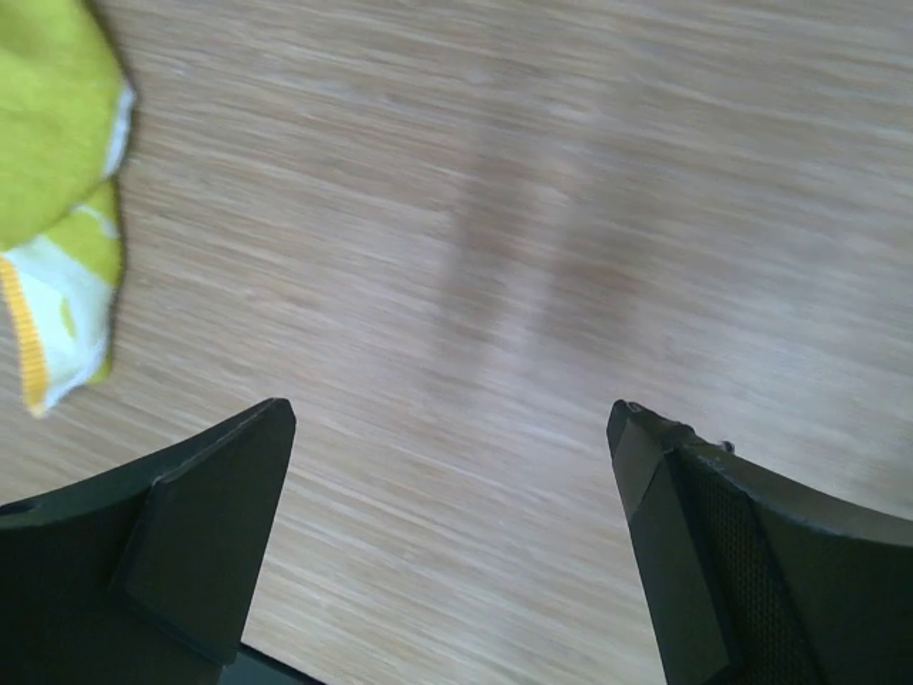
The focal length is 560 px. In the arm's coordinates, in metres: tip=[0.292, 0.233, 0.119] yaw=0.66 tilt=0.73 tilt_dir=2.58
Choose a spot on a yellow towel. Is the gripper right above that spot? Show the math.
Yellow towel: pixel (64, 89)
Spot straight below the gripper: (522, 339)
Error right in the picture ≈ -0.209 m
Error up in the picture ≈ 0.110 m
Picture right, in the arm's axes = (cos(yaw), sin(yaw)) = (cos(0.66), sin(0.66)) = (0.790, 0.613)
Picture up, in the arm's axes = (-sin(yaw), cos(yaw)) = (-0.613, 0.790)
Move = error right * picture right + error up * picture up = -0.209 * (0.790, 0.613) + 0.110 * (-0.613, 0.790) = (-0.233, -0.041) m
Goal = tip + move = (0.292, 0.233) + (-0.233, -0.041) = (0.059, 0.192) m
Distance to move = sqrt((-0.233)^2 + (-0.041)^2) = 0.237 m
Lined up (within 0.02 m)? 0.237 >= 0.02, so no
